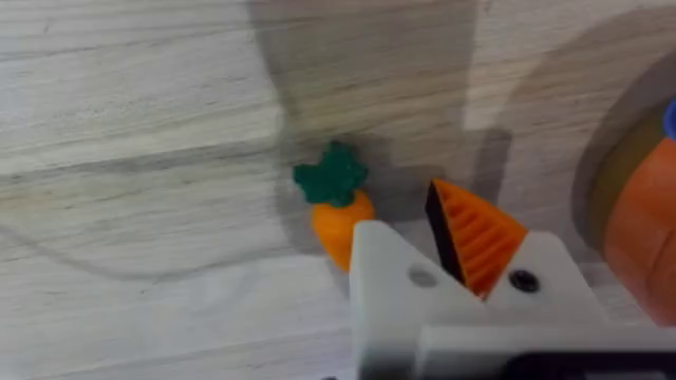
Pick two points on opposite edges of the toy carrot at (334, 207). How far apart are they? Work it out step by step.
Physical size ~ 2.9 cm
Opposite edges: (312, 217), (366, 195)
Size in pixels = sqrt((366 - 312)**2 + (217 - 195)**2) = 58 px
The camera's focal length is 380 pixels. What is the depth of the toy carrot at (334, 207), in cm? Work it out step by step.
Distance = focal length * physical size / size in pixels = 380 * 2.9 / 58 = 19.0 cm
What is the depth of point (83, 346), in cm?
21.9
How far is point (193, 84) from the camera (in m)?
0.164
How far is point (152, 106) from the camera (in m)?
0.166
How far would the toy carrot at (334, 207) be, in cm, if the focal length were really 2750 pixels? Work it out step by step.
Distance = focal length * physical size / size in pixels = 2750 * 2.9 / 58 = 137.5 cm
